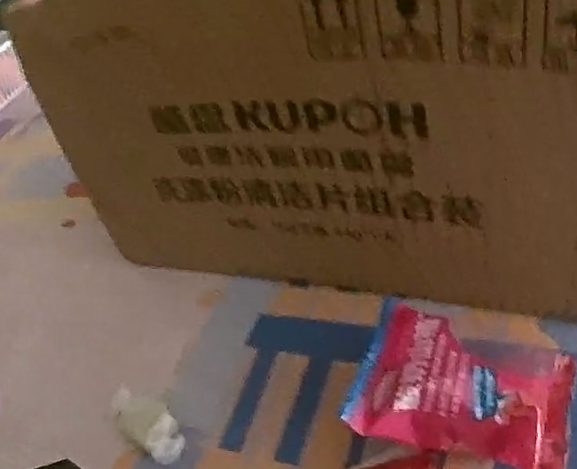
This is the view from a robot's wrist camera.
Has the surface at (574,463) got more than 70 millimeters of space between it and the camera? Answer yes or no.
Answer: yes
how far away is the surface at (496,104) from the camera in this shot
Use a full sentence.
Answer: From the lens, the surface at (496,104) is about 138 millimeters away.
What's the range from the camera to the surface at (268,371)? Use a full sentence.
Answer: The camera sees the surface at (268,371) at a depth of 211 millimeters.
